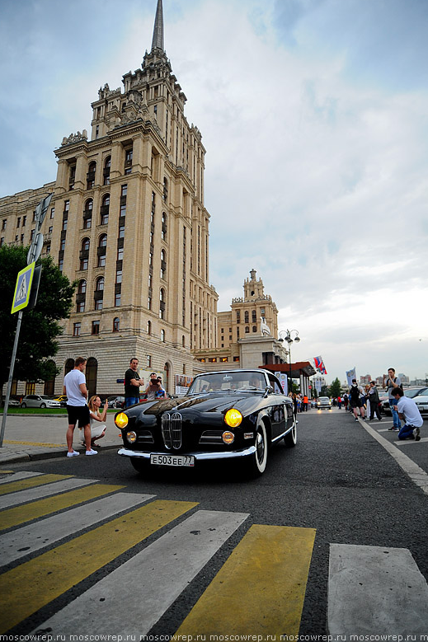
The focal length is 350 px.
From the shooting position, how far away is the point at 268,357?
62376 millimetres

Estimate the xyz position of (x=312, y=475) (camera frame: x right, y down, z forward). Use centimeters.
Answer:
(125, 197, 446)

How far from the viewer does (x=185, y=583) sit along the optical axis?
1.85 meters

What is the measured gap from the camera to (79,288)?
44.9 metres

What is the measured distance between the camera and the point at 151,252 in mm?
45222

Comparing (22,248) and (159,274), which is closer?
(22,248)

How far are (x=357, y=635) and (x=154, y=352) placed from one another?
1625 inches

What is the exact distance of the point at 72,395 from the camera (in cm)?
655

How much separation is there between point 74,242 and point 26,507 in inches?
1885

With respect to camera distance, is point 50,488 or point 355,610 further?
point 50,488

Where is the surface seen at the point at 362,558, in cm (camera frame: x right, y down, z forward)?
(89, 142, 211)

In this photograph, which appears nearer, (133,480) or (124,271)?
(133,480)

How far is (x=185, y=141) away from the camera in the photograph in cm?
7572

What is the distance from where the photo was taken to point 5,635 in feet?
4.69

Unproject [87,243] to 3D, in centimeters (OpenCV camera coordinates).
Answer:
(-1684, -1037, 4659)

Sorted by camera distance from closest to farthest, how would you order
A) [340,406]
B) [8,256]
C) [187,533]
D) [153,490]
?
1. [187,533]
2. [153,490]
3. [8,256]
4. [340,406]

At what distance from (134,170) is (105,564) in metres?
48.7

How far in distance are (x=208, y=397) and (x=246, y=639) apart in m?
3.44

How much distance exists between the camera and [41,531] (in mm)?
2621

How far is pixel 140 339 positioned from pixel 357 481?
120 feet

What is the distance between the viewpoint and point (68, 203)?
1911 inches

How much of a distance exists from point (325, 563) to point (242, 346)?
200 feet

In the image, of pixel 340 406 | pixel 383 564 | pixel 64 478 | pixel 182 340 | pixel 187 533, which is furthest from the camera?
pixel 182 340
